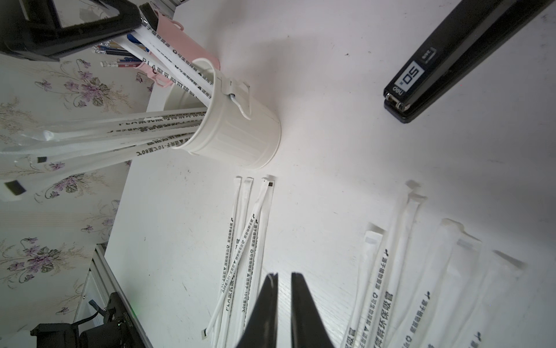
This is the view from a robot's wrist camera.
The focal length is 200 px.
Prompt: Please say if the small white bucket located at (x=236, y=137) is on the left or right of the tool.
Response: left

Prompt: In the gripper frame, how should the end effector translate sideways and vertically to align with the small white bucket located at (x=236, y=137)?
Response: left by 5.0 cm, up by 2.5 cm

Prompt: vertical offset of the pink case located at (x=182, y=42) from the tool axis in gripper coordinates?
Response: up by 12.4 cm

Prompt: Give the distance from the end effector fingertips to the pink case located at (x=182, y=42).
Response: roughly 38.1 cm

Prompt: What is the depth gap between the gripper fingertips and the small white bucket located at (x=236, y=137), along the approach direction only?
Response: roughly 14.5 cm

